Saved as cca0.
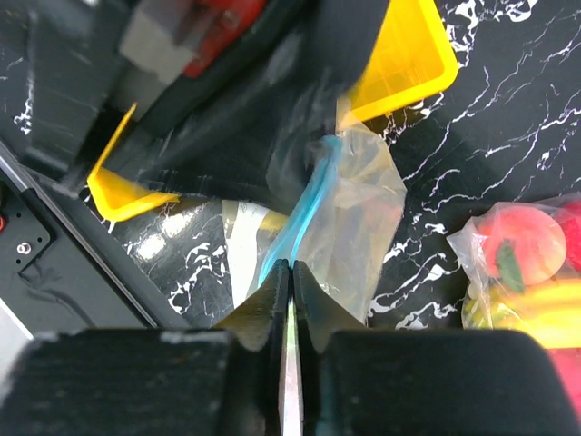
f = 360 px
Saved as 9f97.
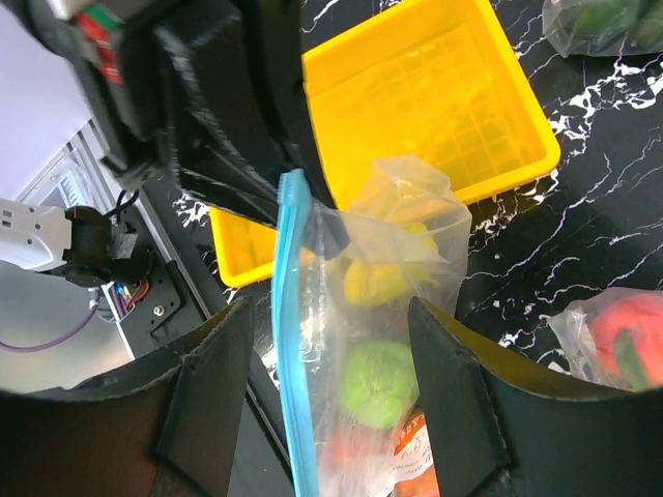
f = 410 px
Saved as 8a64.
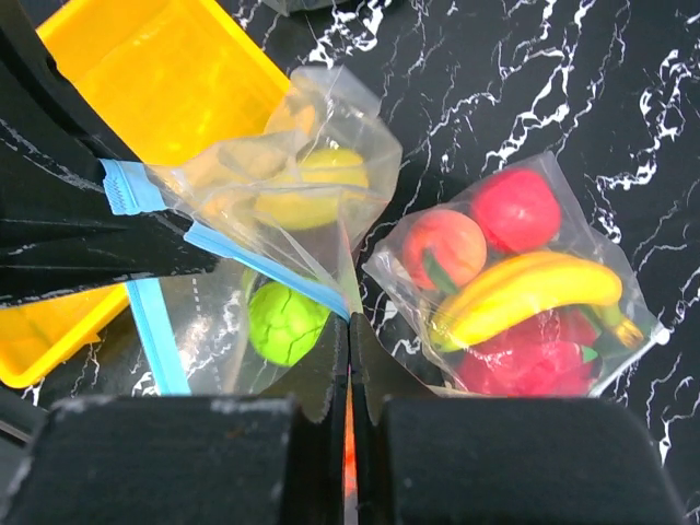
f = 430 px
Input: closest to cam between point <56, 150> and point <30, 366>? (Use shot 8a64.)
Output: point <56, 150>
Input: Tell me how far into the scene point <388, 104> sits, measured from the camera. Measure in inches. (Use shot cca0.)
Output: 12.7
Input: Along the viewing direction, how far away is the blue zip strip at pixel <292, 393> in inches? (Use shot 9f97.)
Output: 7.3
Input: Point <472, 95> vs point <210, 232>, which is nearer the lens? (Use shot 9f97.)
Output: point <472, 95>
